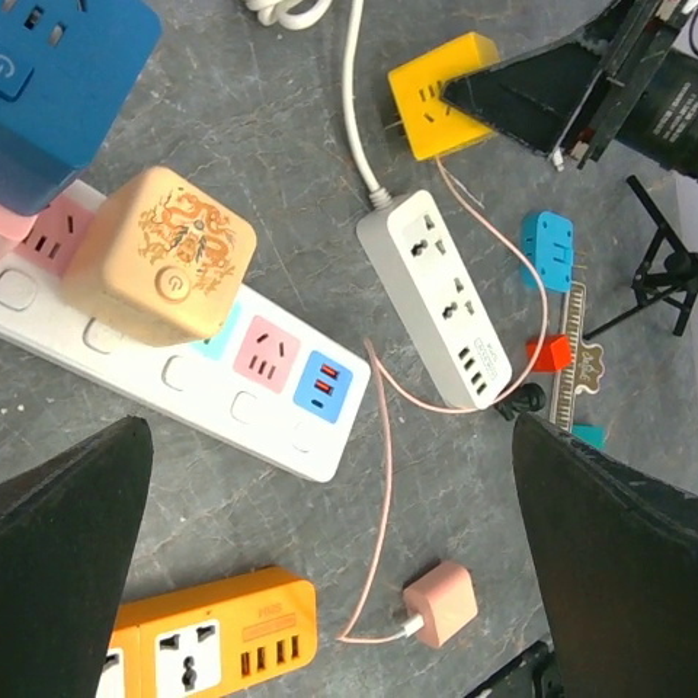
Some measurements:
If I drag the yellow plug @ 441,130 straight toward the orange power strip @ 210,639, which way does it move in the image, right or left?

Left.

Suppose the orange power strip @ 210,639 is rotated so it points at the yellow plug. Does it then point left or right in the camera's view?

Right.

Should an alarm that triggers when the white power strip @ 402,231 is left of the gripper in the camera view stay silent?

Yes.

